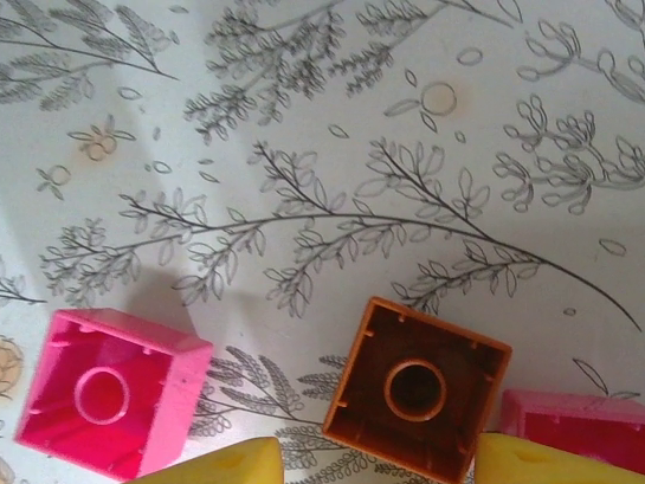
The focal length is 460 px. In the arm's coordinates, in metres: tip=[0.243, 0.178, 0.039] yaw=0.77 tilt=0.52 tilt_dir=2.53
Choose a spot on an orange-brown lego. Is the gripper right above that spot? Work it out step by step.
Orange-brown lego: pixel (413, 399)
Going straight down, the gripper lands at: (383, 446)
Error right in the picture ≈ 0.007 m
Error up in the picture ≈ 0.007 m
Picture right, in the arm's axes = (cos(yaw), sin(yaw)) = (cos(0.77), sin(0.77)) = (0.718, 0.696)
Picture up, in the arm's axes = (-sin(yaw), cos(yaw)) = (-0.696, 0.718)
Move = error right × picture right + error up × picture up = 0.007 × (0.718, 0.696) + 0.007 × (-0.696, 0.718) = (0.000, 0.010) m
Goal = tip + move = (0.243, 0.178) + (0.000, 0.010) = (0.243, 0.188) m
Distance to move = √(0.000² + 0.010²) = 0.010 m
Lined up (within 0.02 m)? 0.010 < 0.02, so yes
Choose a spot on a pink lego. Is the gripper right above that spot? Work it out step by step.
Pink lego: pixel (118, 378)
Going straight down, the gripper lands at: (383, 446)
Error right in the picture ≈ -0.058 m
Error up in the picture ≈ 0.016 m
Picture right, in the arm's axes = (cos(yaw), sin(yaw)) = (cos(0.77), sin(0.77)) = (0.718, 0.696)
Picture up, in the arm's axes = (-sin(yaw), cos(yaw)) = (-0.696, 0.718)
Move = error right × picture right + error up × picture up = -0.058 × (0.718, 0.696) + 0.016 × (-0.696, 0.718) = (-0.053, -0.029) m
Goal = tip + move = (0.243, 0.178) + (-0.053, -0.029) = (0.190, 0.149) m
Distance to move = √((-0.053)² + (-0.029)²) = 0.060 m
Lined up (within 0.02 m)? 0.060 ≥ 0.02, so no
